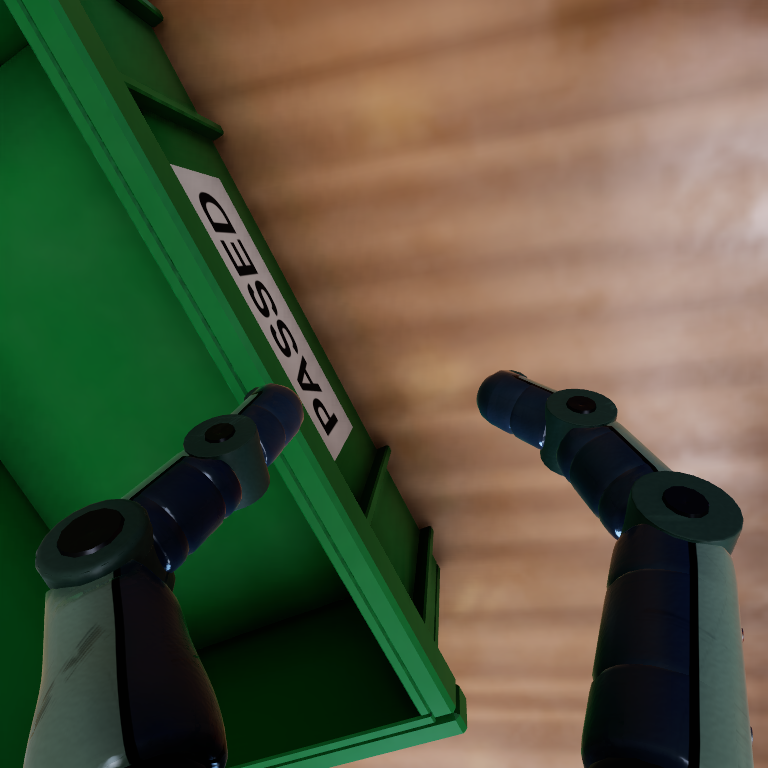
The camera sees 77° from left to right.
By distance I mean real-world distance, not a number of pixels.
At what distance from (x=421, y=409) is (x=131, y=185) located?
0.137 m

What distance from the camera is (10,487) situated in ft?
0.808

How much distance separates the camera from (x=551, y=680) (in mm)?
245

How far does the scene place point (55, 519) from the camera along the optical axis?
252 millimetres

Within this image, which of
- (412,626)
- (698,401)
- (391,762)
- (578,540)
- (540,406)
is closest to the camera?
(540,406)

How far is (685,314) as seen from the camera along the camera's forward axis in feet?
0.623

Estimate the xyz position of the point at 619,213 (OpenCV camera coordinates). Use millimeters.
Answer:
(89, -65, 183)

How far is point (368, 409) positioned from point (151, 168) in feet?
0.416

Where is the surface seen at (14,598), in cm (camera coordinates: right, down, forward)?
(-17.3, 10.1, 22.7)

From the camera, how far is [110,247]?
0.209 metres

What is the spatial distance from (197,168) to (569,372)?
16.3 centimetres

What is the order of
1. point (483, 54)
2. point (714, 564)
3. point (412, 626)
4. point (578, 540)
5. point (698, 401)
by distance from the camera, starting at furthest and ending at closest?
point (578, 540) > point (698, 401) > point (483, 54) > point (412, 626) > point (714, 564)

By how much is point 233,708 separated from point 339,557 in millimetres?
117

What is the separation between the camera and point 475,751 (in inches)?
10.38

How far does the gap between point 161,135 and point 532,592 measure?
0.242 m

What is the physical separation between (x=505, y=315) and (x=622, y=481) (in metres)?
0.144

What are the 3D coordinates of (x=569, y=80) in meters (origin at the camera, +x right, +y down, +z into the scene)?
(0.067, -0.109, 0.174)

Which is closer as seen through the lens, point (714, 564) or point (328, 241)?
point (714, 564)

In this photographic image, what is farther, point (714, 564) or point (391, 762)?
point (391, 762)

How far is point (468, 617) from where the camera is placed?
0.790 feet

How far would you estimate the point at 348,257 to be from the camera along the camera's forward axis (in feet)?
0.658

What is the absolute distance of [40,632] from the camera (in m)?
0.231

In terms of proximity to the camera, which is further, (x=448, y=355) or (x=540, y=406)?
(x=448, y=355)
